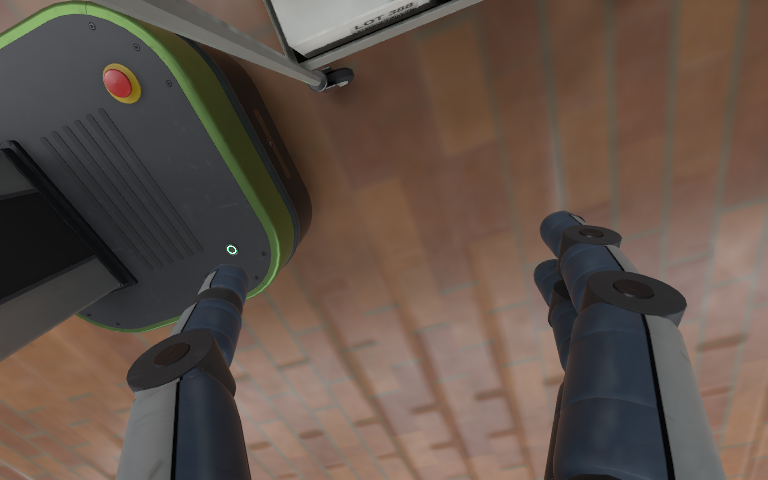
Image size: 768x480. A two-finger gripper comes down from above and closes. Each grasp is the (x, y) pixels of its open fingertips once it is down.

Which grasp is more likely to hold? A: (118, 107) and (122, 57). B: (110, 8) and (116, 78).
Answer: A

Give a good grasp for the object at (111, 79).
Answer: [[115, 59], [127, 106]]

